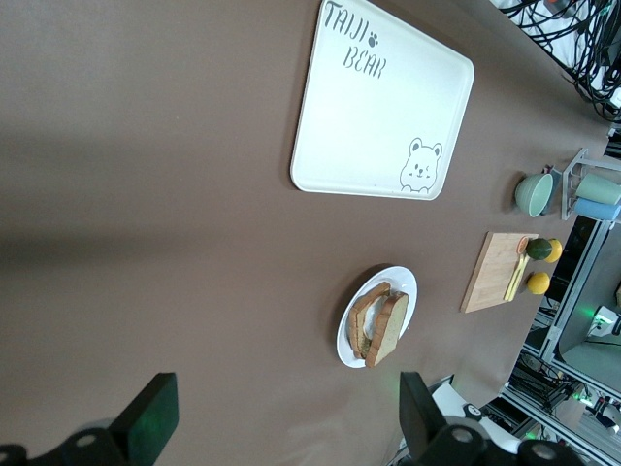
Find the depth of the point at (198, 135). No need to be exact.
The camera is 0.43 m from the point at (198, 135).

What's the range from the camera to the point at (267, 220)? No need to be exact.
Estimated at 0.53 m.

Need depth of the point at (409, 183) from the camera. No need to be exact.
I'd say 0.71 m.

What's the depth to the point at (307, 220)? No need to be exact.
I'd say 0.58 m.

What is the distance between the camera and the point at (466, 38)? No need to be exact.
It's about 0.67 m away.

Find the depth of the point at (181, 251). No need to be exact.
Estimated at 0.47 m.

